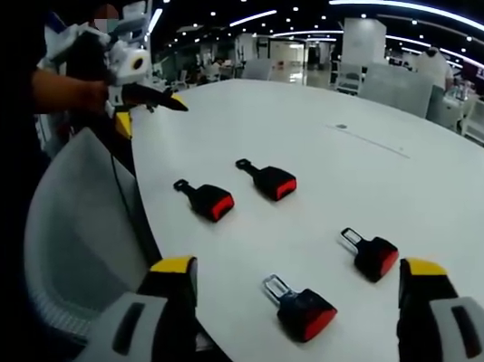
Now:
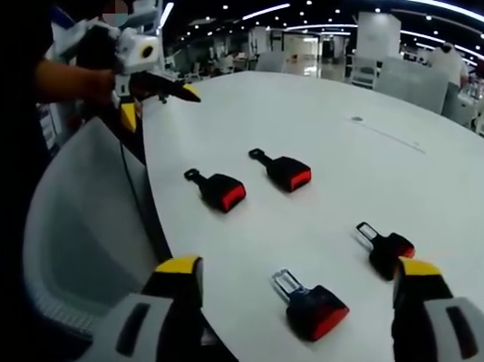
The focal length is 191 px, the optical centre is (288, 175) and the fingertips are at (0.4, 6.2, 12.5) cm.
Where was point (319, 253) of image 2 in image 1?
[306, 259]
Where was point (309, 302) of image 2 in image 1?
[298, 305]
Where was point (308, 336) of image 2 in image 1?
[299, 337]
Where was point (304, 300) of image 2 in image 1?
[293, 303]
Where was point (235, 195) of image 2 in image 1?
[223, 205]
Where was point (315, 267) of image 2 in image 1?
[303, 272]
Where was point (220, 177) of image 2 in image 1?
[209, 188]
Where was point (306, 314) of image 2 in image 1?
[297, 316]
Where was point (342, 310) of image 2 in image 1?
[330, 312]
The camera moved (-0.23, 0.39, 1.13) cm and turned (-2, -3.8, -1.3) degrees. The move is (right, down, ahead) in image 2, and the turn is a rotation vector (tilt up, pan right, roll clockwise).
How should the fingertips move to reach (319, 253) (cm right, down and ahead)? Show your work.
In image 1: (306, 259)
Lens distortion: small
Without the rotation = (306, 259) rotated by (2, 3.8, 1.3) degrees = (317, 252)
Parallax in x = 317 - 319 = -2 px, too small to triangulate
Depth by eye: about 22.2 cm
Right of the camera: about 3.8 cm
Down from the camera: about 9.8 cm
Offset = (right, down, depth) - fingertips = (3.8, 9.8, 22.2) - (0.4, 6.2, 12.5) = (3.4, 3.6, 9.7) cm
Would the fingertips close on that exact spot? no
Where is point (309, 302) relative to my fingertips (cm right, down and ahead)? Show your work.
In image 1: (298, 305)
Lens distortion: too large to triangulate
Depth by eye: about 15.2 cm
Right of the camera: about 2.0 cm
Down from the camera: about 12.1 cm
Offset = (right, down, depth) - fingertips = (2.0, 12.1, 15.2) - (0.4, 6.2, 12.5) = (1.6, 5.9, 2.7) cm
Would the fingertips close on that exact spot? no
